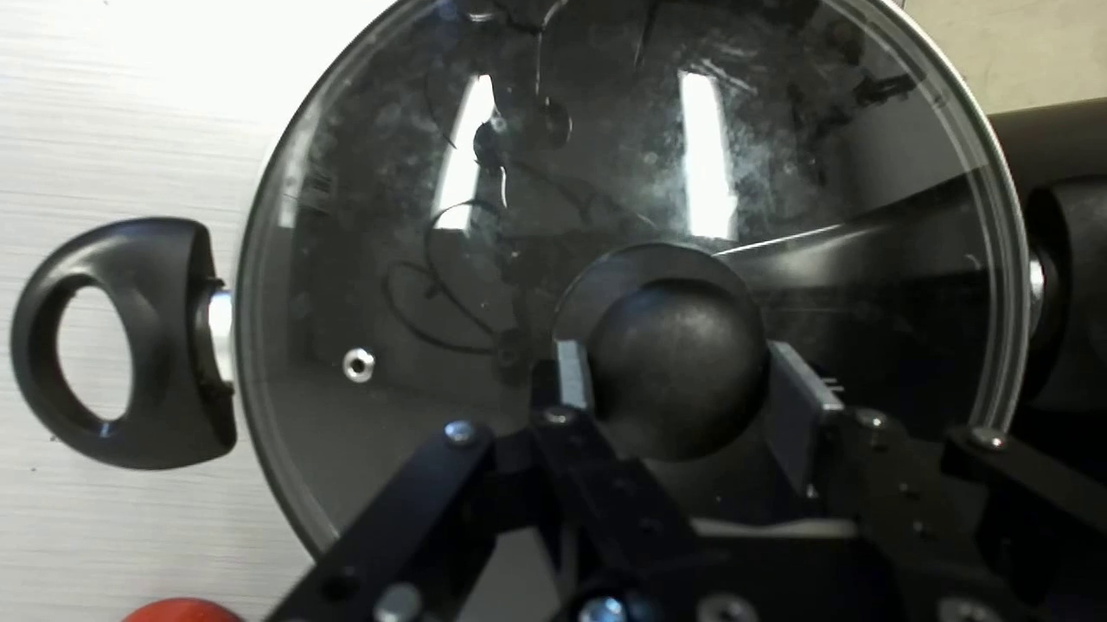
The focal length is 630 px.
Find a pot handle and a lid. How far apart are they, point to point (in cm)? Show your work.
Pot handle: pixel (174, 268), depth ~ 20.1 cm
Lid: pixel (406, 295), depth ~ 20.2 cm
Difference in the image plane ~ 7.4 cm
Depth difference = 20.2 - 20.1 = 0.1 cm
Total distance = sqrt(difference in the image plane**2 + depth difference**2) = sqrt(7.4**2 + 0.1**2) = 7.4 cm
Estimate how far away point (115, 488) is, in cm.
31.9
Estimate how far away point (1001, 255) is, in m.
0.21
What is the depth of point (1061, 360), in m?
0.22
